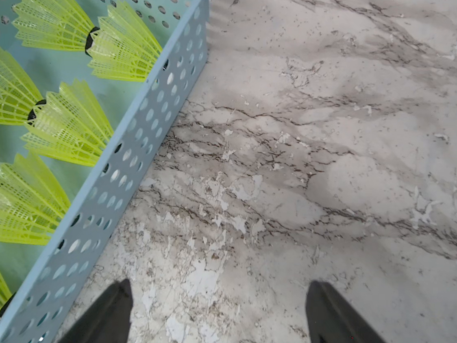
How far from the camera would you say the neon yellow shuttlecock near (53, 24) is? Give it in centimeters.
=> I'd say 23.4 cm.
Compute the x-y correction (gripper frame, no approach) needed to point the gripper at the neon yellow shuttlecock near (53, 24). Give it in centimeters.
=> In the gripper's frame, pointing the fingers straight at the neon yellow shuttlecock near (53, 24) calls for a shift of 13.7 cm to the left and 7.0 cm up.
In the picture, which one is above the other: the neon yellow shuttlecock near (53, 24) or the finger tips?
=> In the picture, the neon yellow shuttlecock near (53, 24) is above the finger tips.
